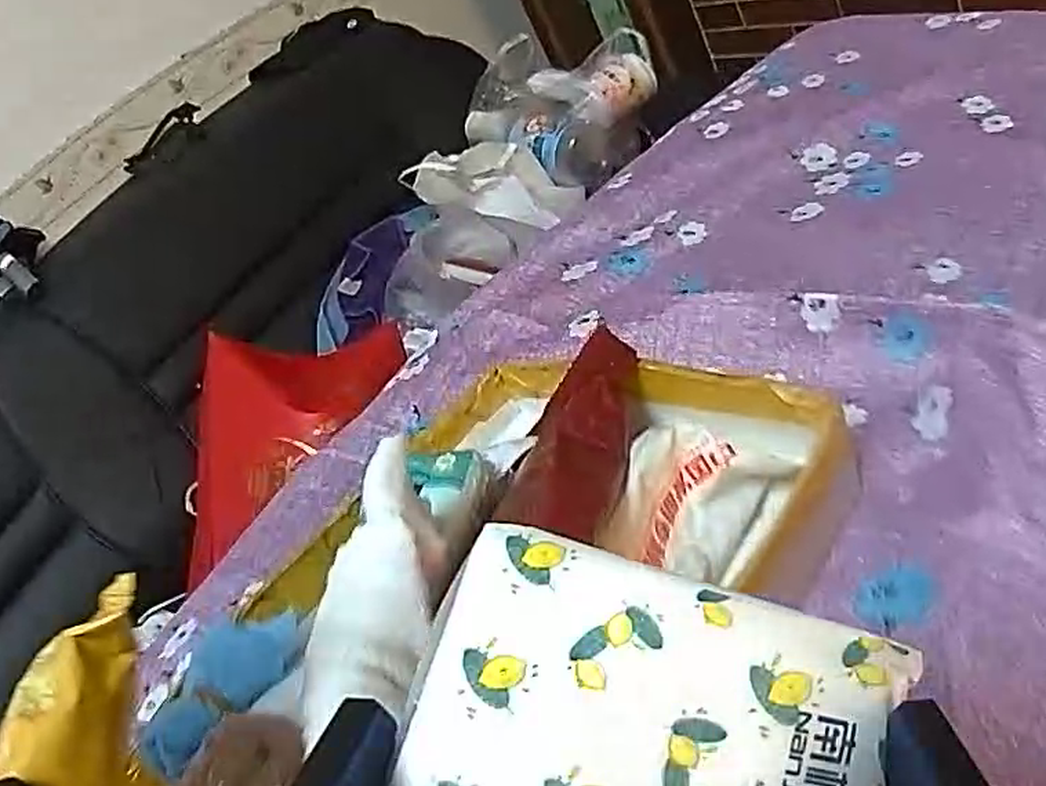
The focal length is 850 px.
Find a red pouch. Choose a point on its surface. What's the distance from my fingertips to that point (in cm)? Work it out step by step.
Where the fingertips would meet: pixel (644, 727), depth ~ 12.9 cm
Red pouch: pixel (567, 480), depth ~ 26.6 cm
Ahead = object depth - fingertip depth = 26.6 - 12.9 = 13.7 cm
Right of the fingertips ~ -2.3 cm
Down from the fingertips ~ -4.0 cm
Total distance = sqrt(ahead**2 + right**2 + down**2) = sqrt(13.7**2 + (-2.3)**2 + (-4.0)**2) = 14.5 cm
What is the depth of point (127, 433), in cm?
98.4
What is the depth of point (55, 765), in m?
0.14
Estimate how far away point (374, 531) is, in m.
0.24
